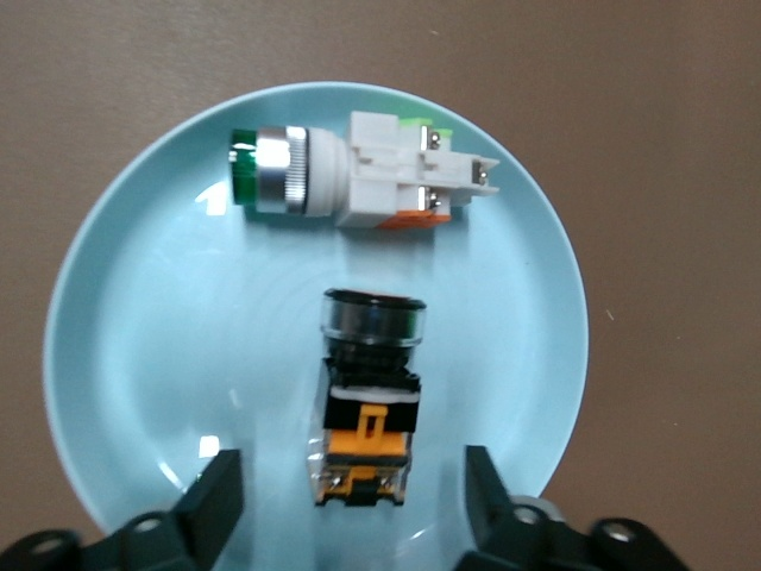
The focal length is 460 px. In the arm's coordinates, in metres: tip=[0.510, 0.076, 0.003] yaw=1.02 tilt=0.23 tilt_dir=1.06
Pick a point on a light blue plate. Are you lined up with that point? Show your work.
Light blue plate: pixel (183, 338)
Where the gripper would land: (355, 464)
Offset right in the image ≈ -0.057 m
Offset up in the image ≈ 0.047 m
Image right, in the arm's axes = (cos(yaw), sin(yaw)) = (cos(1.02), sin(1.02)) = (0.523, 0.852)
Image up, in the arm's axes = (-sin(yaw), cos(yaw)) = (-0.852, 0.523)
Move = offset right × image right + offset up × image up = -0.057 × (0.523, 0.852) + 0.047 × (-0.852, 0.523) = (-0.070, -0.024) m
Goal = tip + move = (0.510, 0.076) + (-0.070, -0.024) = (0.440, 0.052) m
Length of the move = √((-0.070)² + (-0.024)²) = 0.074 m
Lined up (within 0.02 m)? 0.074 ≥ 0.02, so no
